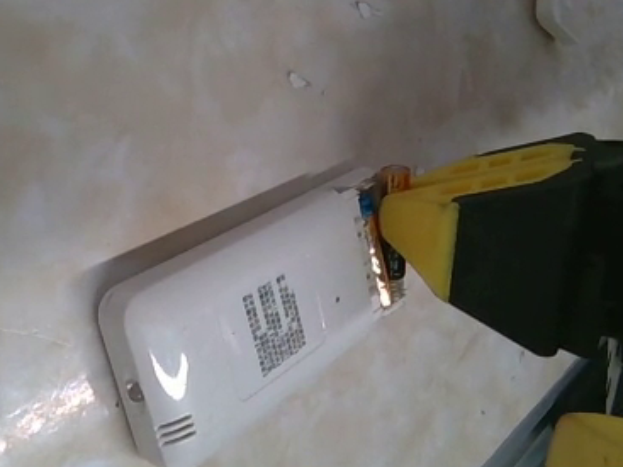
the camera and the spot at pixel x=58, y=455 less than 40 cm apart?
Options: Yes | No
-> Yes
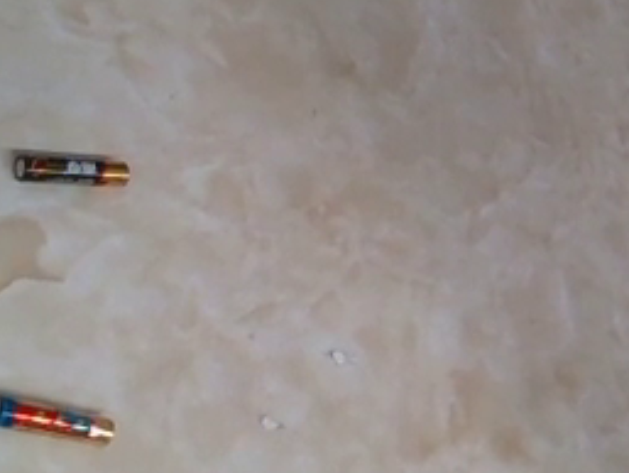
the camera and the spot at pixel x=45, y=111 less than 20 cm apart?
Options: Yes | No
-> No
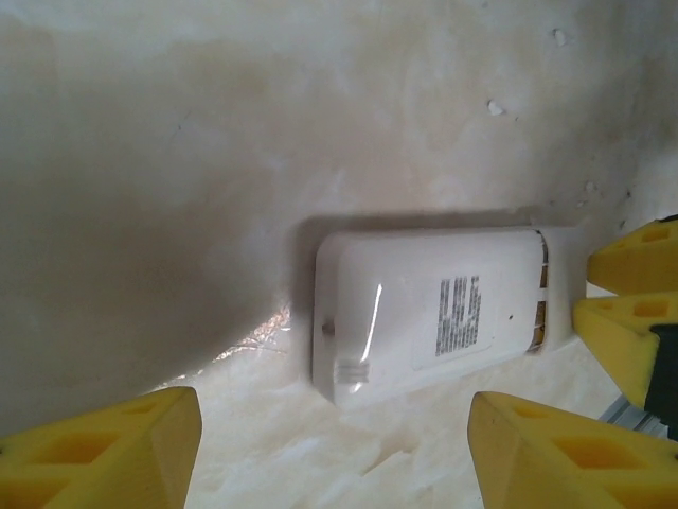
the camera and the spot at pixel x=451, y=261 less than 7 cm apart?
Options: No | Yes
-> No
